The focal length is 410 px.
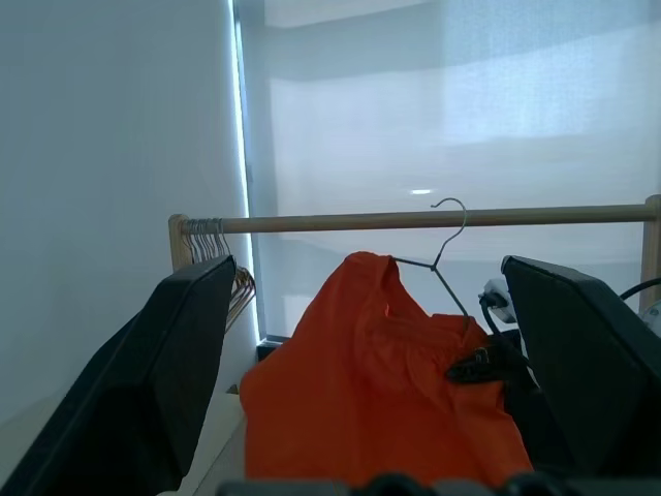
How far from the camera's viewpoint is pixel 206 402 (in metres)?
0.085

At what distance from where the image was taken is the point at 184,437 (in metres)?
0.074

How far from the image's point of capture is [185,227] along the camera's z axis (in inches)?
29.40

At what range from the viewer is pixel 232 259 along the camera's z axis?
10.8 cm

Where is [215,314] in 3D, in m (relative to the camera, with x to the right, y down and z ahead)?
(-0.026, 0.015, 0.092)

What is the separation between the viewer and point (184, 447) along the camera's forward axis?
0.074 metres

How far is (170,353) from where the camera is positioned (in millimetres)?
67

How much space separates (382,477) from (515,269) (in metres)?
0.067

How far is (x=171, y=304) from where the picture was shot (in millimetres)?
73

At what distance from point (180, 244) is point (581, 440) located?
2.461 ft

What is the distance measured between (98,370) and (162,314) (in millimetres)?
13

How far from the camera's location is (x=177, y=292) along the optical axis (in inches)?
2.98

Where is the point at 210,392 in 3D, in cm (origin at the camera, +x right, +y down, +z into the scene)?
(-2.6, 3.1, 8.8)

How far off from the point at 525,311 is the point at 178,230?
0.729m

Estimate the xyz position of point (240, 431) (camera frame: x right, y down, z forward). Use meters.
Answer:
(-0.137, 0.280, 0.624)

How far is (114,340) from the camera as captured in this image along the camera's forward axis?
6.7 centimetres

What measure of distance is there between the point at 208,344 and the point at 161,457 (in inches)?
0.88
